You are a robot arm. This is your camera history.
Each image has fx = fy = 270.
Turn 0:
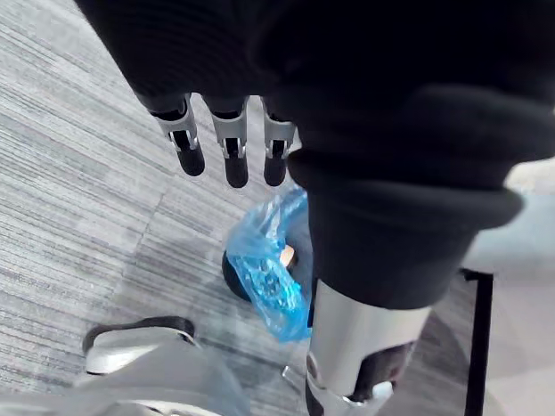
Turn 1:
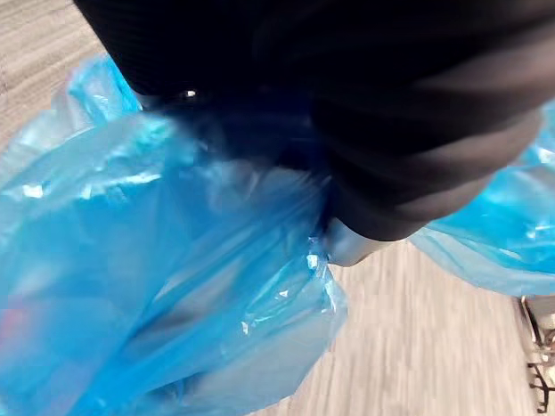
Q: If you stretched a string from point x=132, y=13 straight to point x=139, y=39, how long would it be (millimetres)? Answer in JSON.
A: {"result_mm": 7}
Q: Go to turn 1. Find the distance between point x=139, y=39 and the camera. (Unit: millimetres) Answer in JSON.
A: {"result_mm": 76}
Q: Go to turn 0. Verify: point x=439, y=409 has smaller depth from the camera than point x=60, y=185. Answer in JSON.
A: {"result": false}
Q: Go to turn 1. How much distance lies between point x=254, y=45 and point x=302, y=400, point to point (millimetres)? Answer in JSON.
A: {"result_mm": 907}
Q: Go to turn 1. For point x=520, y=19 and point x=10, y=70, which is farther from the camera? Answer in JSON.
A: {"result": "point x=10, y=70"}
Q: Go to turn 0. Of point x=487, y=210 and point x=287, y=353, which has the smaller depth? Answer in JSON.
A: {"result": "point x=487, y=210"}
